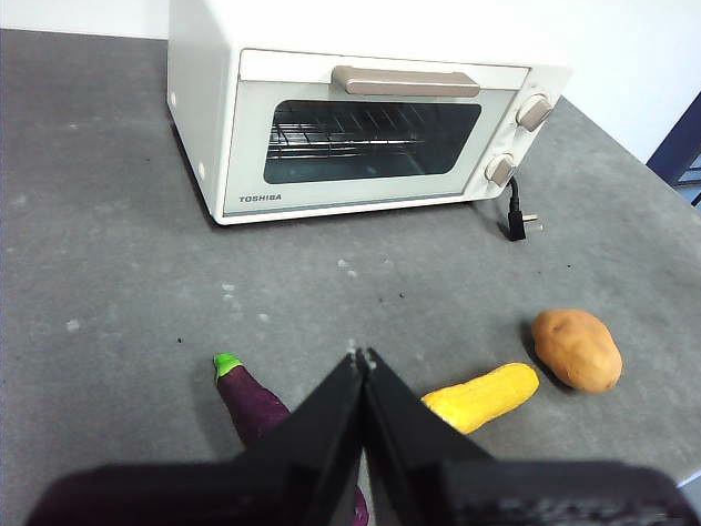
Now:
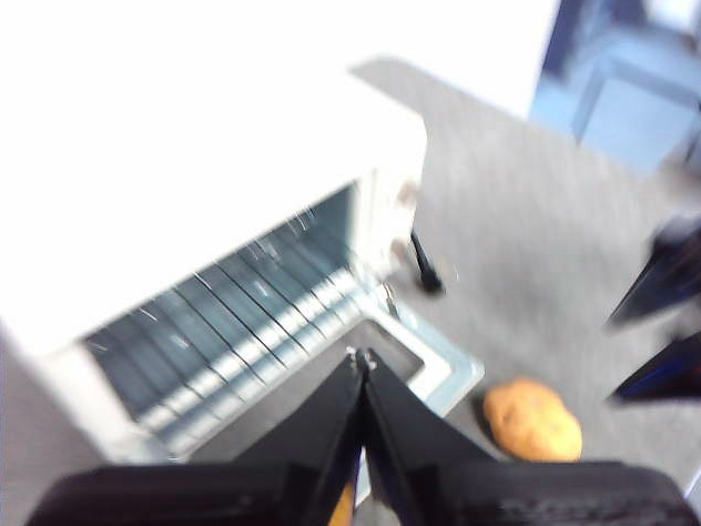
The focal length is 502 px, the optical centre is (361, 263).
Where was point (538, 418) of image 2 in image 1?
[588, 335]
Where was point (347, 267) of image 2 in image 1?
[452, 171]
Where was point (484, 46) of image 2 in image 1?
[610, 105]
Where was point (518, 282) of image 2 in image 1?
[592, 261]
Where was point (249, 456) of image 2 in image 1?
on the gripper
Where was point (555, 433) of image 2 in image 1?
[600, 351]
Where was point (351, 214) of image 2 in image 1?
[484, 110]
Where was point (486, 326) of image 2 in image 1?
[551, 278]
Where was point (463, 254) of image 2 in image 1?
[548, 222]
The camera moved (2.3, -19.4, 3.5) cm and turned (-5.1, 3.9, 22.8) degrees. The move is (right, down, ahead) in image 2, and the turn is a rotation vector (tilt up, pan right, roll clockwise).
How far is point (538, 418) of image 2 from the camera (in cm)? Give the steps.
Same point in image 1: (588, 335)
Lens distortion: small
Without the rotation = (588, 335) rotated by (5.1, -3.9, -22.8) degrees = (550, 206)
Disparity in y = 206 - 418 = -212 px
Pixels from centre = 206 - 263 = -57 px
Depth = (focal length · move down - pixels from centre · move ahead) / disparity = (502 · (-19.4) - (-57) · 3.5) / (-212) = (-9738.8 - (-199.5)) / (-212) = -9539.3 / (-212) = 45.0 cm
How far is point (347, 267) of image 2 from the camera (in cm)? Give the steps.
Same point in image 1: (452, 171)
Lens distortion: small
Without the rotation = (452, 171) rotated by (5.1, -3.9, -22.8) degrees = (368, 104)
Disparity in y = 104 - 267 = -163 px
Pixels from centre = 104 - 263 = -159 px
Depth = (focal length · move down - pixels from centre · move ahead) / disparity = (502 · (-19.4) - (-159) · 3.5) / (-163) = (-9738.8 - (-556.5)) / (-163) = -9182.3 / (-163) = 56.3 cm
